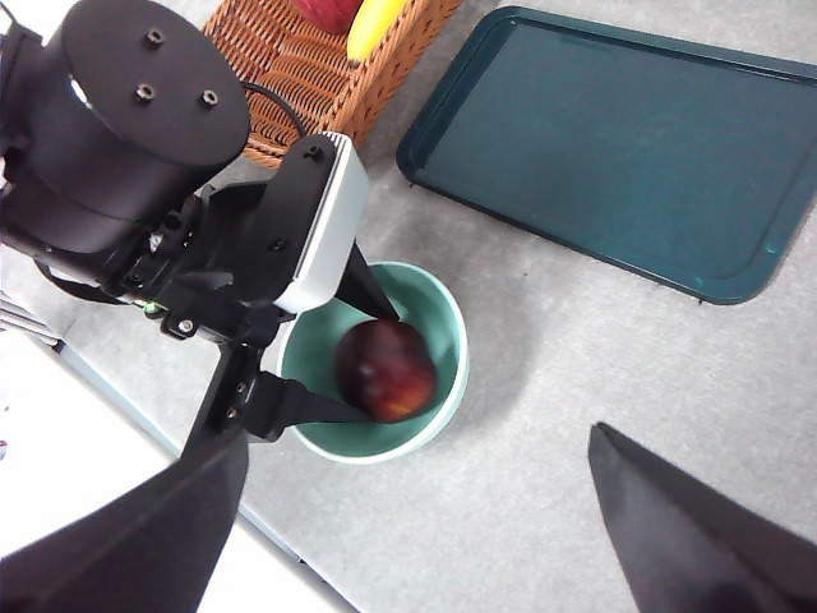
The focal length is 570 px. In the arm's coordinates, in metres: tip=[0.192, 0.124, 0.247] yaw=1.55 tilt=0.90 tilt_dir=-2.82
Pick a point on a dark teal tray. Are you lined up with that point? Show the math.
Dark teal tray: pixel (613, 141)
Where the gripper would land if lowered straight down: (578, 534)
Gap right in the picture ~ 0.052 m
Gap up in the picture ~ 0.240 m
Picture right, in the arm's axes = (cos(yaw), sin(yaw)) = (cos(1.55), sin(1.55)) = (0.021, 1.000)
Picture up, in the arm's axes = (-sin(yaw), cos(yaw)) = (-1.000, 0.021)
Move = gap right * picture right + gap up * picture up = 0.052 * (0.021, 1.000) + 0.240 * (-1.000, 0.021) = (-0.239, 0.057) m
New position = tip + move = (0.192, 0.124) + (-0.239, 0.057) = (-0.047, 0.181) m
Distance to move = sqrt((-0.239)**2 + 0.057**2) = 0.246 m
Lined up (within 0.02 m)? 0.246 >= 0.02, so no
